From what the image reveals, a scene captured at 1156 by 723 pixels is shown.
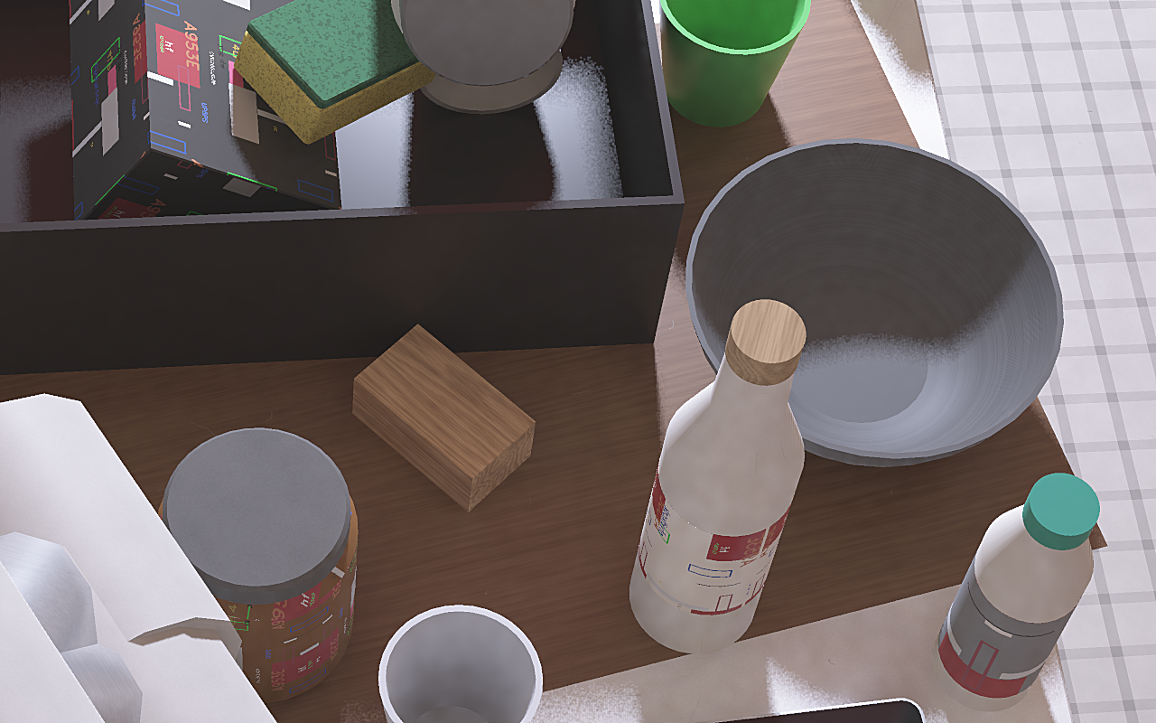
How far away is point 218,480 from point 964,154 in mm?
1172

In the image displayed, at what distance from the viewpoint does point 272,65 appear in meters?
1.260

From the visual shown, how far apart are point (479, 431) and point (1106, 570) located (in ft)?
2.856

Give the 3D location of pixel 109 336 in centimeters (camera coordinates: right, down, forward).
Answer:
(-22.1, -1.2, 127.3)

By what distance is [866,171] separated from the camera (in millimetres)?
1345

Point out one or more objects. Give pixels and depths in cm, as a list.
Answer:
- sponge (329,62): 126.2 cm
- block (442,417): 126.4 cm

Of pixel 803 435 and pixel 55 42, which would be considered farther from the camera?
pixel 55 42

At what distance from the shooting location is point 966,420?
1302 mm

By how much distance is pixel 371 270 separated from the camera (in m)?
1.251

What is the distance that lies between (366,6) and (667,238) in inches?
7.30

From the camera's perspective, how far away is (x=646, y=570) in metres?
1.215

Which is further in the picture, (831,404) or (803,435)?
(831,404)

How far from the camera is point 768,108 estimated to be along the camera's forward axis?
55.89 inches

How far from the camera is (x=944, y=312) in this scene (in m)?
1.350

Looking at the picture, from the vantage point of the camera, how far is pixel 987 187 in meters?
1.327

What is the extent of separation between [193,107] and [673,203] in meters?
0.228

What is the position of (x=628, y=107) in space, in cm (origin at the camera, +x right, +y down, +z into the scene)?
(2.5, -12.7, 134.9)

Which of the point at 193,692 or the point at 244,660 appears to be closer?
the point at 193,692
